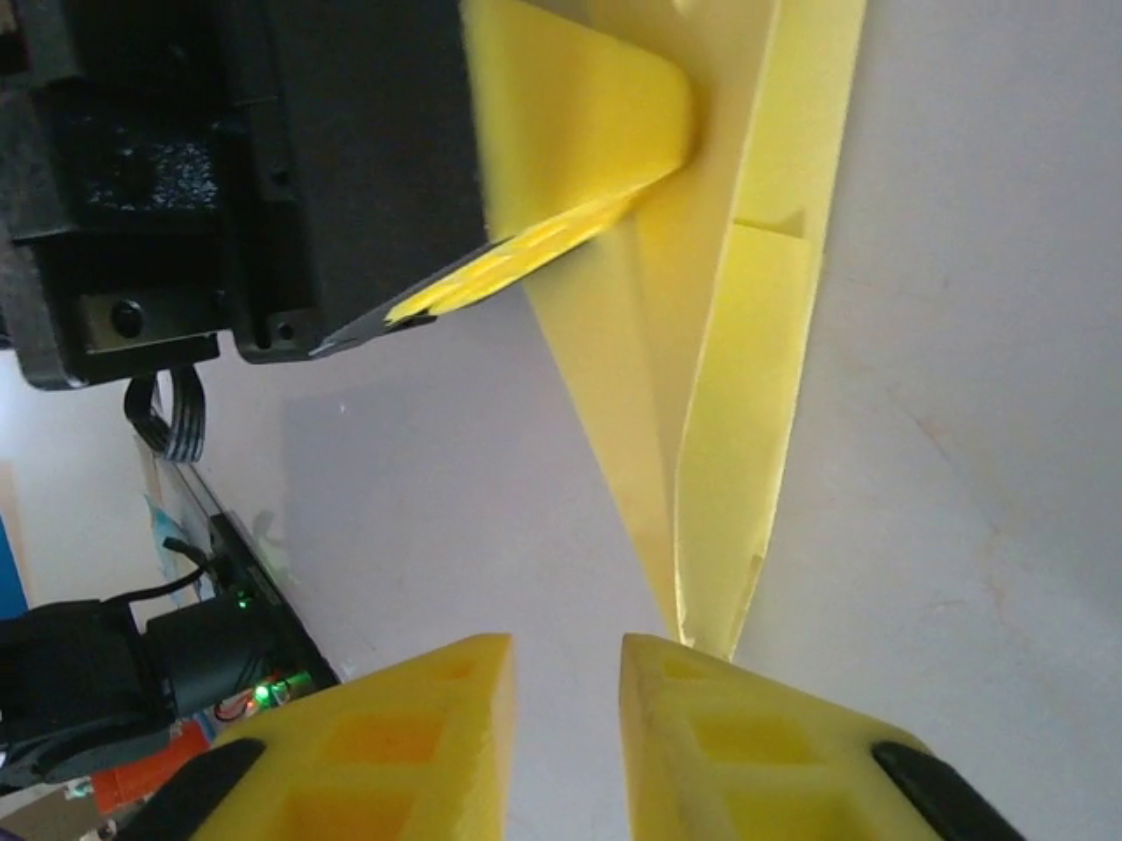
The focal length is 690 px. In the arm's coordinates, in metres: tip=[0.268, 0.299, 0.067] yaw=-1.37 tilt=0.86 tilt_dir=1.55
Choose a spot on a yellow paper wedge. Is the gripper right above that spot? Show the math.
Yellow paper wedge: pixel (675, 323)
Going straight down, the gripper lands at: (791, 542)
Error right in the image ≈ -0.029 m
Error up in the image ≈ 0.038 m
Image right, in the arm's axes = (cos(yaw), sin(yaw)) = (cos(-1.37), sin(-1.37)) = (0.199, -0.980)
Image up, in the arm's axes = (-sin(yaw), cos(yaw)) = (0.980, 0.199)
Move = error right · image right + error up · image up = -0.029 · (0.199, -0.980) + 0.038 · (0.980, 0.199) = (0.031, 0.036) m
New position = tip + move = (0.268, 0.299) + (0.031, 0.036) = (0.299, 0.335) m
Length of the move = √(0.031² + 0.036²) = 0.048 m
Lined up (within 0.02 m)? 0.048 ≥ 0.02, so no
